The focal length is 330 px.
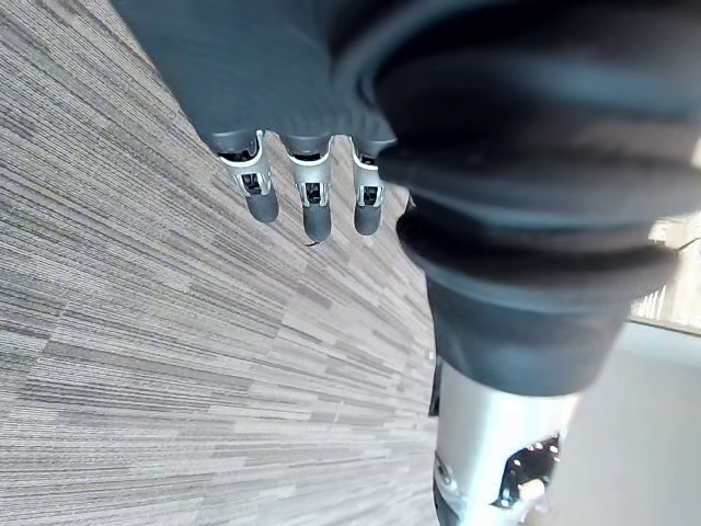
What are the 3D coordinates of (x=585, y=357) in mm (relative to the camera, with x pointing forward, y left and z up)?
(121, -83, -30)

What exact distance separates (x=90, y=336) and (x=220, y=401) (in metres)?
0.319

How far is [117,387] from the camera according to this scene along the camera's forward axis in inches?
22.60

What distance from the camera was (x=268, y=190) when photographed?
0.564ft

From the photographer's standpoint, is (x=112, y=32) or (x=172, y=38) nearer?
(x=172, y=38)

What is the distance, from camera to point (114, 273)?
1.719 ft

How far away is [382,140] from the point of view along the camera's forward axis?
0.094m

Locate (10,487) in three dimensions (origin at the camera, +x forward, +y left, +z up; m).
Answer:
(0.486, 0.527, -0.316)

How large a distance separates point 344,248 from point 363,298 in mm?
216

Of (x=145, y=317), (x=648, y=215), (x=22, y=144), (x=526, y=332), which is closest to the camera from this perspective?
(x=648, y=215)

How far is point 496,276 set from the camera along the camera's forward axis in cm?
6.3

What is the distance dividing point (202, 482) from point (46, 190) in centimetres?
68.6

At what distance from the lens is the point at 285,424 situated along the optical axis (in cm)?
95.4

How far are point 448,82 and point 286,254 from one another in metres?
0.756

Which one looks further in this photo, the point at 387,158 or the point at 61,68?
the point at 61,68

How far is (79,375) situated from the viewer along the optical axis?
52.4cm

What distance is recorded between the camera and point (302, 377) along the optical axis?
37.60 inches

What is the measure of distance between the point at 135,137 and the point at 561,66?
60.7 cm

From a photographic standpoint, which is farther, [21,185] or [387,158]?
[21,185]

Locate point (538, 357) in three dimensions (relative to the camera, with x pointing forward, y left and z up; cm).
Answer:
(10.9, -5.9, -2.7)

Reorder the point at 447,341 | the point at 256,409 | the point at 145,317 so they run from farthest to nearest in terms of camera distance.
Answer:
the point at 256,409 > the point at 145,317 > the point at 447,341

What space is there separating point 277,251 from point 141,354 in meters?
0.327

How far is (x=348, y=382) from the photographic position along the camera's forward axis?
115.9 centimetres
